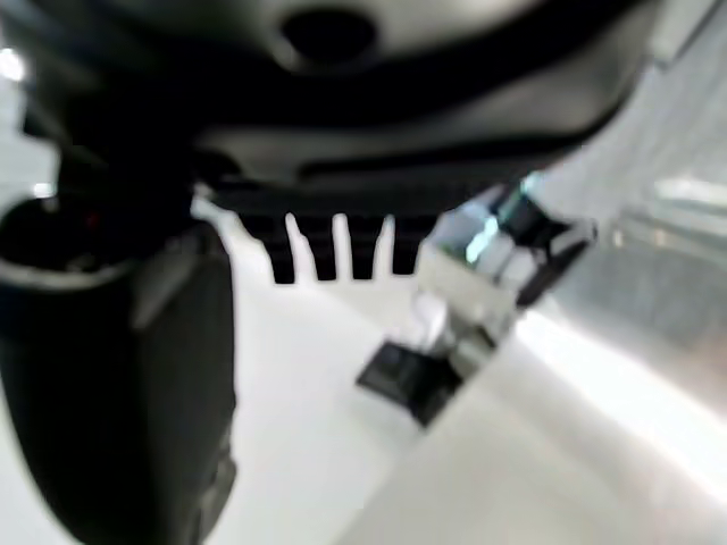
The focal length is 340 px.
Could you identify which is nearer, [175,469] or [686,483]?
[175,469]

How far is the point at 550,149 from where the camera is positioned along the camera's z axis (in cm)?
6.1

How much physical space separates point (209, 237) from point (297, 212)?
20 millimetres

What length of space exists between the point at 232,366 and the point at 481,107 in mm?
71

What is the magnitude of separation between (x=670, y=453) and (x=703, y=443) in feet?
0.081

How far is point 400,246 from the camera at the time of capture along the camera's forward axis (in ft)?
0.458

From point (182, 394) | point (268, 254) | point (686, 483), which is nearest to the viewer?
point (182, 394)

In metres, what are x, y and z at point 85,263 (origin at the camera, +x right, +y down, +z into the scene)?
(-0.043, -0.003, 0.054)

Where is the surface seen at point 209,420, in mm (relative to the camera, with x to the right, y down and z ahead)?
(-33, 29, 73)

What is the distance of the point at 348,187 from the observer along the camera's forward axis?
0.066 metres

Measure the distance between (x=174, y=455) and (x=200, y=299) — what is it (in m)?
0.030

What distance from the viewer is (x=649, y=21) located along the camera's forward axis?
45mm

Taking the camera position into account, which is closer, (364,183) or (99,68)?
(99,68)

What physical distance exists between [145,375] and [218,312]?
0.061ft

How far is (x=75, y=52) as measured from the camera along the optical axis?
4.2cm

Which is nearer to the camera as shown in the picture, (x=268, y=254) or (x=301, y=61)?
(x=301, y=61)

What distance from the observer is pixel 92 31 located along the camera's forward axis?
0.133 feet

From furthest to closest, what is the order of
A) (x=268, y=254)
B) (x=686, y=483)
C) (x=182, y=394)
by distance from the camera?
(x=686, y=483), (x=268, y=254), (x=182, y=394)

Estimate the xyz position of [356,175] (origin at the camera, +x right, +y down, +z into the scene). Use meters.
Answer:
(-0.001, -0.020, 0.062)

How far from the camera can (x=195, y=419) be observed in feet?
0.227

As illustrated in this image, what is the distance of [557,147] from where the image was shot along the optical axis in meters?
0.061

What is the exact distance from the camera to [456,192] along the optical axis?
73mm
